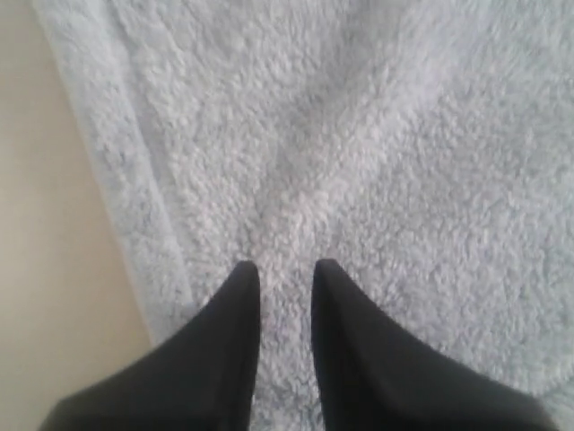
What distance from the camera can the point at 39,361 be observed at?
0.146 m

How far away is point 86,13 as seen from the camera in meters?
0.151

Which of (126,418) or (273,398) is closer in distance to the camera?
(126,418)

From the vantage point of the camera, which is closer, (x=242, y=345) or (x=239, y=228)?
(x=242, y=345)

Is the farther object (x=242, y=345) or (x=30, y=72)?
(x=30, y=72)

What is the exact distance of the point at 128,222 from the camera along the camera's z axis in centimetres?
15.0

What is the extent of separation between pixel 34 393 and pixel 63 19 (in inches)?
4.90

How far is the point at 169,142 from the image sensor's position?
152 mm

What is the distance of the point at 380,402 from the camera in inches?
2.16

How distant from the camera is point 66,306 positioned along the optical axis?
149mm

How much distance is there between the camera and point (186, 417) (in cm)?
5.0

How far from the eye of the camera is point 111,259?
151mm

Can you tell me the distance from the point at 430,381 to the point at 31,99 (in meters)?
0.152

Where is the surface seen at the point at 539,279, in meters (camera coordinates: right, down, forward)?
(0.092, 0.031, 0.162)

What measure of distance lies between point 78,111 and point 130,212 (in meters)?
0.039

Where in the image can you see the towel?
[360, 162]

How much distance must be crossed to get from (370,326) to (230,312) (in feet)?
0.089

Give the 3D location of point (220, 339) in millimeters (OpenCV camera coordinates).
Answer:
(-11, 25, 76)
